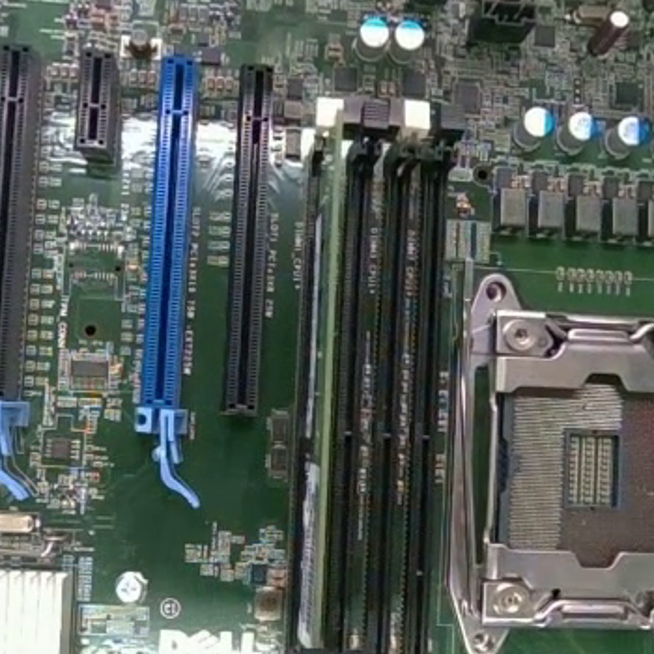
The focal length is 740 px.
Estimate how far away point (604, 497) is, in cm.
20.0
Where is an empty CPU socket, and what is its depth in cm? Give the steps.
Position in the image: (585, 464)
Endpoints: (590, 627), (596, 317)
Size in the image = √((596 - 590)² + (627 - 317)²) = 310 px
Actual size ≈ 8.4 cm
Distance from the camera = focal length · actual size / size in the image = 740 · 8.4 / 310 = 20.1 cm
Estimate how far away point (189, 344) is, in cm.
19.6
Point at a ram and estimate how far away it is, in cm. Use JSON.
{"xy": [326, 372], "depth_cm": 17.5}
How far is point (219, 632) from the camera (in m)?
0.193
